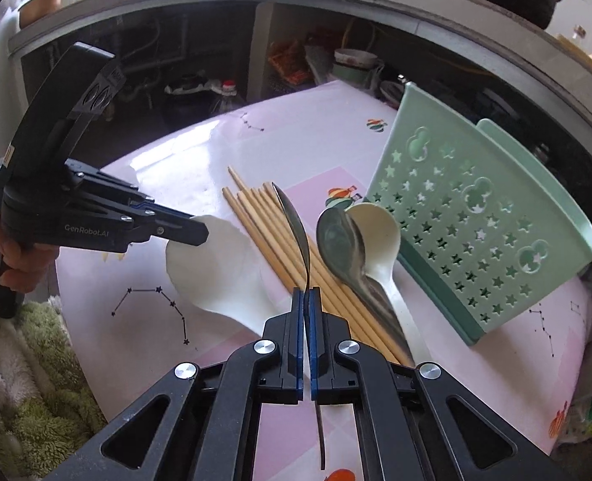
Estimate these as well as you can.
**Question:** Find a mint green utensil holder. Give the pixel, then the depth in centimetres. If it isn't there, say "NOT_FOUND".
**Answer:** x=474, y=226, 14.8 cm

**Question:** Check which of the spot at pixel x=238, y=107 and the spot at pixel x=441, y=80 is farther from the camera.
**Answer:** The spot at pixel x=238, y=107

